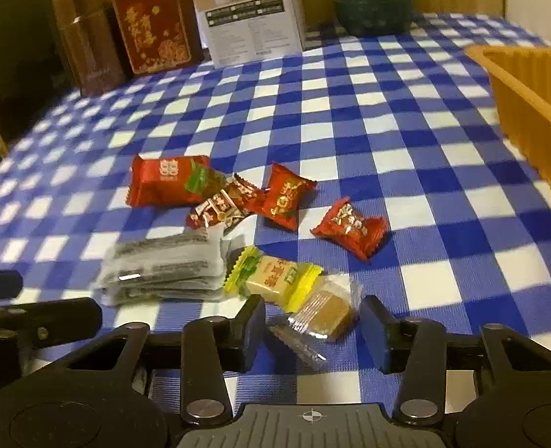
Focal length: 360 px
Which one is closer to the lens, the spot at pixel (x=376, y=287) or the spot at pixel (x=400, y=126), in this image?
spot at pixel (x=376, y=287)

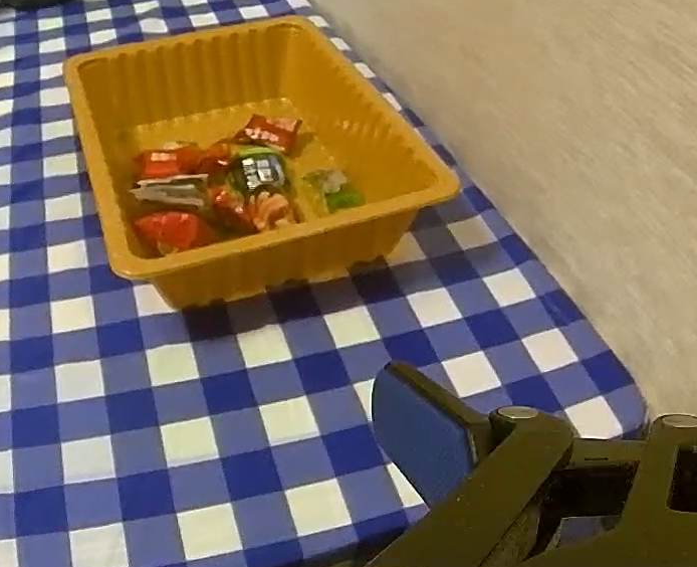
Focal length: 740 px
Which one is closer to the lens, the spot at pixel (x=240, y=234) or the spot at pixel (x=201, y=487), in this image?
spot at pixel (x=201, y=487)

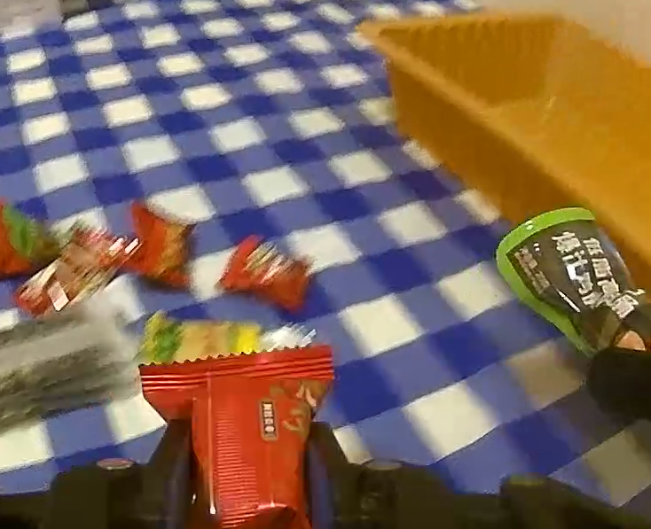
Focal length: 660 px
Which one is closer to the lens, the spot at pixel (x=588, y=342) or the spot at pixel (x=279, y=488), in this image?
spot at pixel (x=279, y=488)

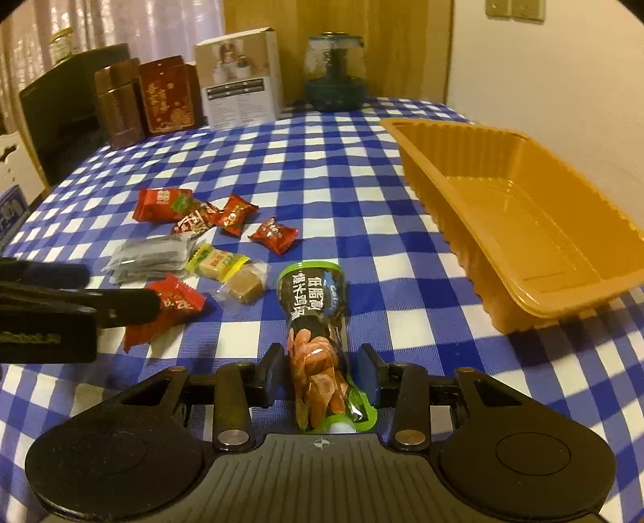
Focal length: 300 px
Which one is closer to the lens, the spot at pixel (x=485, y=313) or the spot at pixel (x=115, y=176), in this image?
spot at pixel (x=485, y=313)

